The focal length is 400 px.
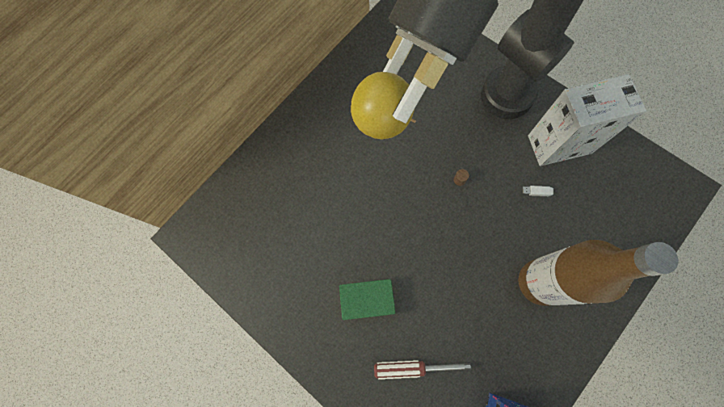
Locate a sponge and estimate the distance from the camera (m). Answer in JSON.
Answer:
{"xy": [367, 299], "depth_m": 0.647}

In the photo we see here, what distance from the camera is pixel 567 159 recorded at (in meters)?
0.718

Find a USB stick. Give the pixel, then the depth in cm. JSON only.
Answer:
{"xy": [538, 190], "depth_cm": 69.7}

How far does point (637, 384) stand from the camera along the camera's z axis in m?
1.443

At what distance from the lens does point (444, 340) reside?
2.137ft

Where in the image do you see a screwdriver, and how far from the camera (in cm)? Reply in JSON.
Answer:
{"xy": [411, 369], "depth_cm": 62.2}

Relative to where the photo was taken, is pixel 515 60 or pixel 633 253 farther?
pixel 515 60

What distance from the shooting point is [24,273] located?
1.689 metres

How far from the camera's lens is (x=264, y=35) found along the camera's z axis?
77.2 centimetres

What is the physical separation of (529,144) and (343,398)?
543 millimetres

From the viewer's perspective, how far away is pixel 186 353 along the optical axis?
1565mm

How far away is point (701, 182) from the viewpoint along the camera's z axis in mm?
694

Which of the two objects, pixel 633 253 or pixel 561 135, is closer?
pixel 633 253

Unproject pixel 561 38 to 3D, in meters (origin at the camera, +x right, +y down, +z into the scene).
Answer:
(0.286, -0.236, 0.574)

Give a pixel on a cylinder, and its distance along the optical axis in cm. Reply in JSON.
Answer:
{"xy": [460, 177], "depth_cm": 69.6}

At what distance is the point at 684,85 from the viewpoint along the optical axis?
68.42 inches

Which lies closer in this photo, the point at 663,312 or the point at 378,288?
the point at 378,288

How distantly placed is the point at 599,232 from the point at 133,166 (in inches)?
32.30

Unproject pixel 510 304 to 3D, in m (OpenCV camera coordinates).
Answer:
(0.244, 0.165, 0.660)

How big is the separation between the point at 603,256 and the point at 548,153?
27.3cm

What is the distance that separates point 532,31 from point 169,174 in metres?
0.696
